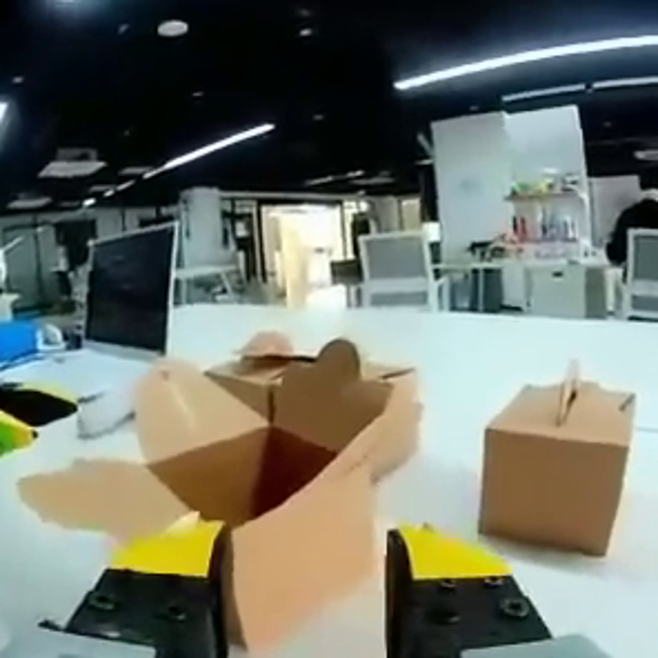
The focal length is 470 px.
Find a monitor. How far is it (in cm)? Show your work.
Pixel: (130, 290)
Edges: (125, 347), (135, 229)
Size in the image = sqrt((135 - 125)^2 + (347 - 229)^2) = 118 px
Actual size ≈ 22.8 cm
Depth = focal length * actual size / size in the image = 470 * 22.8 / 118 = 90.8 cm
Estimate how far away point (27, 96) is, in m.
3.436
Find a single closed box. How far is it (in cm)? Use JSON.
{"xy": [559, 463], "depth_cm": 24.6}
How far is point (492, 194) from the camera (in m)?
4.492
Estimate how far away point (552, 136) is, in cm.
360.4
